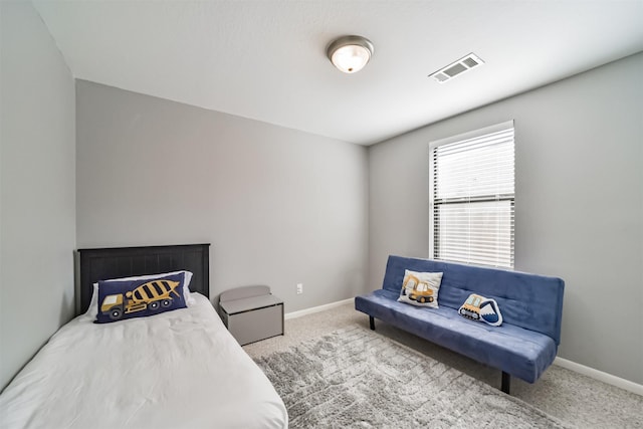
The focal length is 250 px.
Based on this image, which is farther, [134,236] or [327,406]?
[134,236]

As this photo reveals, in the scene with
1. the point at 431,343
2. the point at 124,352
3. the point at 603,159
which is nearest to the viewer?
the point at 124,352

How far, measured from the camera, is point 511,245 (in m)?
2.62

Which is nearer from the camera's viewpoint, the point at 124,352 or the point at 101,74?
the point at 124,352

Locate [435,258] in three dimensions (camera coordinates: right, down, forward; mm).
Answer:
(1499, 581, 3338)

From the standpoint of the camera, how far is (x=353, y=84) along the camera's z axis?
7.84 feet

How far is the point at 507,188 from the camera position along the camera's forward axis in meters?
2.67

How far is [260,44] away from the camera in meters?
1.84

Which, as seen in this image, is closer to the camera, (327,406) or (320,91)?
(327,406)

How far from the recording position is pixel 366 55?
6.13ft

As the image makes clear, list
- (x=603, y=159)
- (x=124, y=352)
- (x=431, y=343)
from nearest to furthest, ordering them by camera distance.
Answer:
(x=124, y=352) < (x=603, y=159) < (x=431, y=343)

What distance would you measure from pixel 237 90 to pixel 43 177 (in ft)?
5.30

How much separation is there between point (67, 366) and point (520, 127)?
3.96m

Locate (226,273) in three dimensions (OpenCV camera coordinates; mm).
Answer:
(-1104, 689, 2953)

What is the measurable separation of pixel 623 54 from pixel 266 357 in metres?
3.88

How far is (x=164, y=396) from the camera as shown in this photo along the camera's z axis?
3.71 feet

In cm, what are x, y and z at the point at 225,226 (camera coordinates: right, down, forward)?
(-112, 14, 297)

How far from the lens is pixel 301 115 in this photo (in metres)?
3.06

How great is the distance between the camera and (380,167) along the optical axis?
4086 mm

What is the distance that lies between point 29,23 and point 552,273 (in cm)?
426

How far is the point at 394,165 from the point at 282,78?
7.20 feet

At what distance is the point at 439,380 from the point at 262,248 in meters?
2.26

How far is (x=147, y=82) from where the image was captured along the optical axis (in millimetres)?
2342
